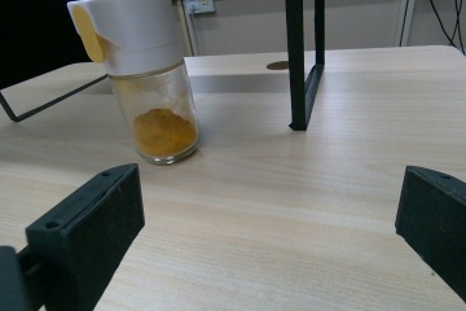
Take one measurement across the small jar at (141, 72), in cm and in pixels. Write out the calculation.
True size ≈ 7.5 cm
Edges: (112, 87), (183, 53)
Apparent size = √((183 − 112)² + (87 − 53)²) = 79 px
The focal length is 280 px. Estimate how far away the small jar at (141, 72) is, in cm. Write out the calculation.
Depth = focal length × true size / apparent size = 280 × 7.5 / 79 = 26.6 cm
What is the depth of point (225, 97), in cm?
43.1
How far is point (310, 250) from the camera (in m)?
0.186
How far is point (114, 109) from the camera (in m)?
0.446
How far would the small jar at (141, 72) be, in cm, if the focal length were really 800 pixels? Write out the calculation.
Depth = focal length × true size / apparent size = 800 × 7.5 / 79 = 75.9 cm
